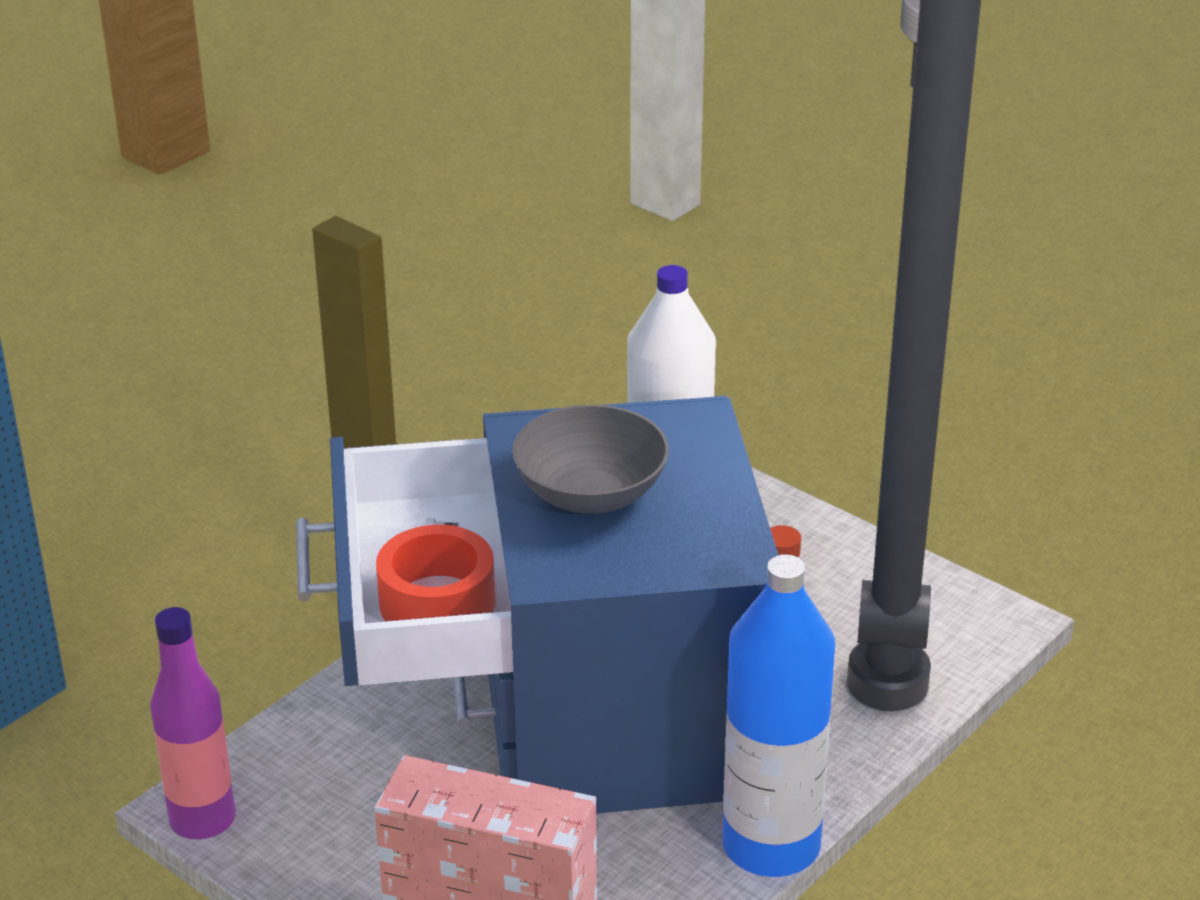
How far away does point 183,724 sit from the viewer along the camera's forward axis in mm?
1926

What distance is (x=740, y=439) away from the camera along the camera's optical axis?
2075 millimetres

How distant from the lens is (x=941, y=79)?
1722 millimetres

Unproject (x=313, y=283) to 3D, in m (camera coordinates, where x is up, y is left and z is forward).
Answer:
(0.331, 0.570, 4.465)

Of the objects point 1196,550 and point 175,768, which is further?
point 1196,550

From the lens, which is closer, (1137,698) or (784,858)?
(784,858)

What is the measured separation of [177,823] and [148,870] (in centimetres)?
121.3

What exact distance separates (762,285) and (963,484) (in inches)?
29.12

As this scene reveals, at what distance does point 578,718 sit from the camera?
6.432ft

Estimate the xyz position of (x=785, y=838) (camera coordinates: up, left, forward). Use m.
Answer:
(-0.335, -0.160, 1.938)

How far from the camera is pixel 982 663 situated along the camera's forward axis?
2.19 metres

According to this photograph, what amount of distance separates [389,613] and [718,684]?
11.61 inches

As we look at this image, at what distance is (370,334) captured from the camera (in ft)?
10.63

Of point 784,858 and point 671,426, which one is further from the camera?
point 671,426

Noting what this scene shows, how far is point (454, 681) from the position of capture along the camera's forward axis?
6.916ft

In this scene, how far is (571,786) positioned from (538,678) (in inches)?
5.24

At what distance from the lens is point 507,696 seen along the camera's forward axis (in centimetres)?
194.6
